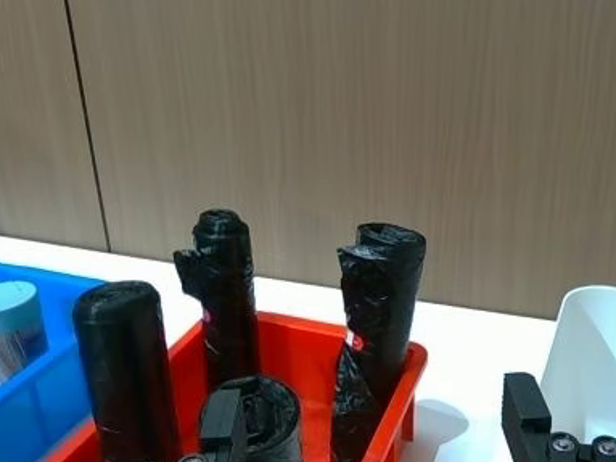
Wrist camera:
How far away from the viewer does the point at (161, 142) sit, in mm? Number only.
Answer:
698
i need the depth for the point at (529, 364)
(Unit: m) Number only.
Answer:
0.544
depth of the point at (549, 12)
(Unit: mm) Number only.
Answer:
499
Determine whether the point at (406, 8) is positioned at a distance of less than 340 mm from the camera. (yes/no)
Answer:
No.
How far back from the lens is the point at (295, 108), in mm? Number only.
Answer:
622
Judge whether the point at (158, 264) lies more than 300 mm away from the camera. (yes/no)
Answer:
Yes.
